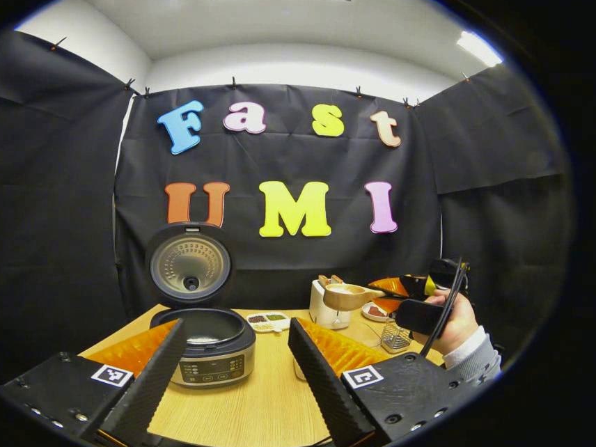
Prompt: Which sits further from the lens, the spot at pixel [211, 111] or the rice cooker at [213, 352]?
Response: Of the rice cooker at [213, 352] and the spot at pixel [211, 111], the more distant from the viewpoint is the spot at pixel [211, 111].

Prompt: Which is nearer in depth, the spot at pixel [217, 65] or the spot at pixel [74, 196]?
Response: Between the spot at pixel [74, 196] and the spot at pixel [217, 65], the nearer to the camera turns out to be the spot at pixel [74, 196].

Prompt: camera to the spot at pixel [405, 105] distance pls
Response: The depth of the spot at pixel [405, 105] is 114.0 centimeters.

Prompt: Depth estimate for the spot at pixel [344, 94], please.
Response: From where the picture was taken, the spot at pixel [344, 94] is about 111.4 centimeters away.

